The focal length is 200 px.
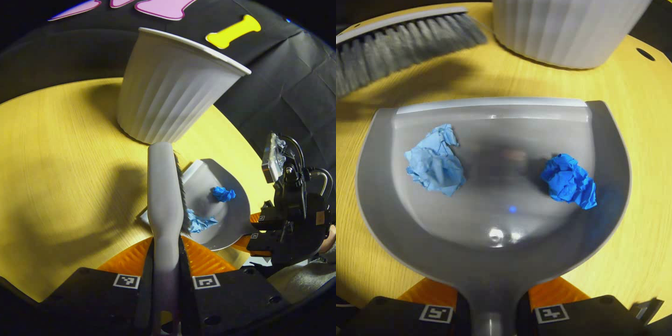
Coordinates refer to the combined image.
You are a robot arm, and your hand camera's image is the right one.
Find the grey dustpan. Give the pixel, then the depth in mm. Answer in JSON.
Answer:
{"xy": [489, 237], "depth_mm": 149}

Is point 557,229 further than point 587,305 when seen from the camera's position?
Yes

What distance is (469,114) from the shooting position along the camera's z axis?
0.563ft

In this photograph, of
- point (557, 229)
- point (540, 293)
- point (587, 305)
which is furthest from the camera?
point (557, 229)

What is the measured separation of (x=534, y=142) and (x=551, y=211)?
0.232ft

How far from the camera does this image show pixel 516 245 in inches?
5.75

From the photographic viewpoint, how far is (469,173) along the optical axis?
6.51 inches

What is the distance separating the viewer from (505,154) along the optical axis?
16.9cm

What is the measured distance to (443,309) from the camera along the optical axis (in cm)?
5.9

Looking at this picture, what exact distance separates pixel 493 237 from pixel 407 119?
0.495 ft

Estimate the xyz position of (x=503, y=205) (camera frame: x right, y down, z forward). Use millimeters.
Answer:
(0, 36, 158)

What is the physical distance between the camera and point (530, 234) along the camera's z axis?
15.0 centimetres

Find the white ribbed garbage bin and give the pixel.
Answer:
(567, 9)

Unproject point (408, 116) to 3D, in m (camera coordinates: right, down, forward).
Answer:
(-0.095, -0.060, 0.170)

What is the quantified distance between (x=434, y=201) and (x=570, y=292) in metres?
0.131

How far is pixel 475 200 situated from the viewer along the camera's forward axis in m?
0.157

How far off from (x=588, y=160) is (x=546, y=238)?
8.9 centimetres

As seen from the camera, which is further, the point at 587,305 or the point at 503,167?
the point at 503,167

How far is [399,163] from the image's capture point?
0.162 meters

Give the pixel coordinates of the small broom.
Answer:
[388,45]
